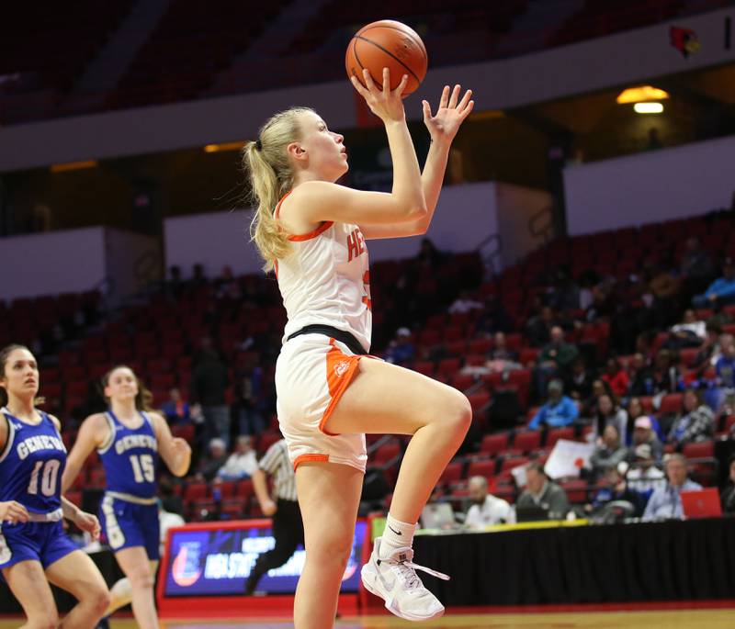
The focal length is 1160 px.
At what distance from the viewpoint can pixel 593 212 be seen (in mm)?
19859

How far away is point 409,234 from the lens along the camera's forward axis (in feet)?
12.8

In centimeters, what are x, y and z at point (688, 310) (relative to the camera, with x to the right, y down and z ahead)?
(382, -4, 1377)

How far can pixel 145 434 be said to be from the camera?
23.4ft

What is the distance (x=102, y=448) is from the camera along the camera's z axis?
7.09 metres

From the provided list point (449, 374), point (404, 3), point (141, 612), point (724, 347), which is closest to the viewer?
point (141, 612)

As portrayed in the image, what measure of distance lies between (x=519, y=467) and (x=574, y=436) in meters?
1.23

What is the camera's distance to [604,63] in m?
19.5

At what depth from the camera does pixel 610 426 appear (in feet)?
35.9

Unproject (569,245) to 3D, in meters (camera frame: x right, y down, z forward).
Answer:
(3.18, -1.09, 18.27)

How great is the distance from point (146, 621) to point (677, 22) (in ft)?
49.0

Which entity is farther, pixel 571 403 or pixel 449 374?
pixel 449 374

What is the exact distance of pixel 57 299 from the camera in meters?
22.0

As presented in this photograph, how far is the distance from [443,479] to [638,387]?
2.36 m

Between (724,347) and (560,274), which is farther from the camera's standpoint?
(560,274)

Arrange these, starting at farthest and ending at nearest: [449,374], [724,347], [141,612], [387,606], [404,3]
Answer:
1. [404,3]
2. [449,374]
3. [724,347]
4. [141,612]
5. [387,606]

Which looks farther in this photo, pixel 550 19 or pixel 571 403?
pixel 550 19

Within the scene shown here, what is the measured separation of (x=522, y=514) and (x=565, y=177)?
37.4 feet

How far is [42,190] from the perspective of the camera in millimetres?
25625

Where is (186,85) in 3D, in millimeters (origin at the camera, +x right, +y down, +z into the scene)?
(-3586, -4544, 23000)

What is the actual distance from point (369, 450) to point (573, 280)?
470 cm

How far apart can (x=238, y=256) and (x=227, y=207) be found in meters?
2.49

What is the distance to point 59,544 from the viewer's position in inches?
223
